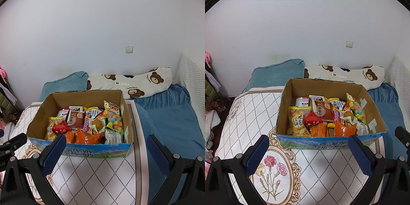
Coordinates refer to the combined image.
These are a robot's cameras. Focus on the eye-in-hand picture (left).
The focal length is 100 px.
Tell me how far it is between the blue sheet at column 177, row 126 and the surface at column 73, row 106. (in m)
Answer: It comes to 0.819 meters.
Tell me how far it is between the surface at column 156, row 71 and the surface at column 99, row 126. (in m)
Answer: It comes to 0.985 meters.
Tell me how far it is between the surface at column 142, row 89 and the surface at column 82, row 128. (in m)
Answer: It comes to 0.801 meters.
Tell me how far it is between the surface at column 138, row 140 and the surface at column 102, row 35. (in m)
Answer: It comes to 1.014 meters.
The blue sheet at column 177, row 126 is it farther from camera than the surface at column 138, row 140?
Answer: yes
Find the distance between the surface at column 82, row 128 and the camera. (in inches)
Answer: About 13.9 inches.
